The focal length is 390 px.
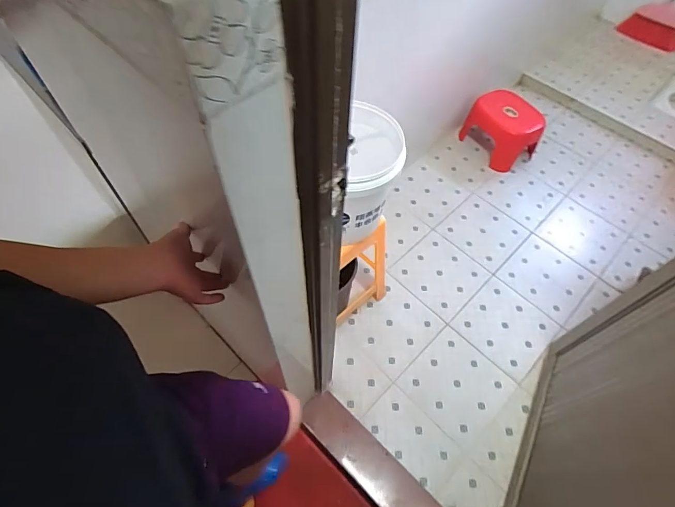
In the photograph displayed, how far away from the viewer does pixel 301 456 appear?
1129 mm

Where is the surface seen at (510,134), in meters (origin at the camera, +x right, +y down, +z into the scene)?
(0.707, -0.486, 1.605)

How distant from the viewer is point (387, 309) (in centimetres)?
134.5

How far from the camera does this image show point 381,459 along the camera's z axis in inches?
43.21

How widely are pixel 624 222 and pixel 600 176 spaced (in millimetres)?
228

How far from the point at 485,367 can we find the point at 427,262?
16.00 inches

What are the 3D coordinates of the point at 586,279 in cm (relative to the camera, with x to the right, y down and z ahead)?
(89.6, 9.4, 141.8)

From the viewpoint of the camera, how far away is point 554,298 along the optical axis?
137.4 centimetres

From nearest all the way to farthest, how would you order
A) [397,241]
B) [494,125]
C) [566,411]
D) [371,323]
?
[566,411], [371,323], [397,241], [494,125]

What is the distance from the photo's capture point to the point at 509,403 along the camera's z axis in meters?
1.197

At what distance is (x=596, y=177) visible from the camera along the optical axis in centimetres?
164.1

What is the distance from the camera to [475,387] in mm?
1226

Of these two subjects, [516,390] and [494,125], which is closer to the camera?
[516,390]

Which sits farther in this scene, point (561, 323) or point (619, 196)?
point (619, 196)

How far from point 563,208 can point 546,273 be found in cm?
32.1

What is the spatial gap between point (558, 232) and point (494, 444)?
2.763ft

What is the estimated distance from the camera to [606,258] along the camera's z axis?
1466 mm

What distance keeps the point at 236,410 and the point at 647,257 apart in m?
1.563

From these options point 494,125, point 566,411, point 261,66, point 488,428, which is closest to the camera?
point 261,66

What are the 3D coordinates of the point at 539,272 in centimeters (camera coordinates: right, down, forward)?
(73.6, 6.9, 143.2)

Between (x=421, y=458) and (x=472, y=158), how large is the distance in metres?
1.189

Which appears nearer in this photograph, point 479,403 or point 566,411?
point 566,411

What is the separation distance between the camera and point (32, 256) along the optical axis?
39.9cm
